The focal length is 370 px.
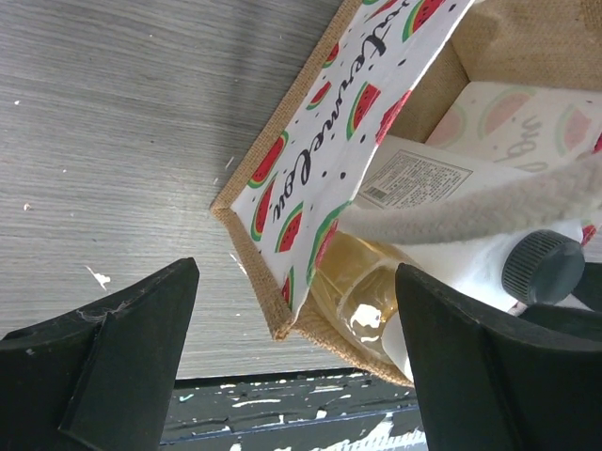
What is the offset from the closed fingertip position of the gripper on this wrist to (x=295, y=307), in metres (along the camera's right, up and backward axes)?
(0.000, -0.016, -0.004)

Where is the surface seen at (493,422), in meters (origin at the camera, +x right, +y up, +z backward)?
(0.040, -0.041, -0.076)

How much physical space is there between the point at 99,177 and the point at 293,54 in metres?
0.16

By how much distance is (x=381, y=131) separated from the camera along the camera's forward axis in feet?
0.45

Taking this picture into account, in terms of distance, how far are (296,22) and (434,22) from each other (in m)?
0.14

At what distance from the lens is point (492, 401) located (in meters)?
0.08

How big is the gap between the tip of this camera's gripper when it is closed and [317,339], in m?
0.04

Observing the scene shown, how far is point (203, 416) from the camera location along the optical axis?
1.157 feet

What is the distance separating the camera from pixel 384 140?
301 mm

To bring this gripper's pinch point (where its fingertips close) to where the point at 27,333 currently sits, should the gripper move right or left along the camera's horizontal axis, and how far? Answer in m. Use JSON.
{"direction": "left", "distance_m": 0.054}

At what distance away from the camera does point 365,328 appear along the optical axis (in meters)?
0.17

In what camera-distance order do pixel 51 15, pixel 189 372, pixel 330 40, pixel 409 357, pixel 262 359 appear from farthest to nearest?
pixel 262 359
pixel 189 372
pixel 330 40
pixel 51 15
pixel 409 357

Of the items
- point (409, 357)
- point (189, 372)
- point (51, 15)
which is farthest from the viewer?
point (189, 372)

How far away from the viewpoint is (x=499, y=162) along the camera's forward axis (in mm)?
269

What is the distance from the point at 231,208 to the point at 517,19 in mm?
223

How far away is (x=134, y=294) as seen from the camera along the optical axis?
10.3 centimetres

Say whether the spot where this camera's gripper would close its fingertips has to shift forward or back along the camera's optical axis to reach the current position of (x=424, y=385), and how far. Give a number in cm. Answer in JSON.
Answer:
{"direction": "back", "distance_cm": 3.4}

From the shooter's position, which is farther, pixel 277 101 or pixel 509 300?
pixel 277 101

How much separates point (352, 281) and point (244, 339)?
204mm

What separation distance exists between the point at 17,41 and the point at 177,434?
0.34 meters

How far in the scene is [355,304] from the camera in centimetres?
16.5

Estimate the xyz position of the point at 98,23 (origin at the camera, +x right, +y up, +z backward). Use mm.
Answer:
(-120, 121, -216)

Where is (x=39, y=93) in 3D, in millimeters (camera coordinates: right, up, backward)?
(-157, 80, -218)

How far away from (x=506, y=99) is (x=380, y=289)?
0.20 meters

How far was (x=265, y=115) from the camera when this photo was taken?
0.883ft

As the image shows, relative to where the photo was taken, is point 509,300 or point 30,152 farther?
point 30,152

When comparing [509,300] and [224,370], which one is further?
[224,370]
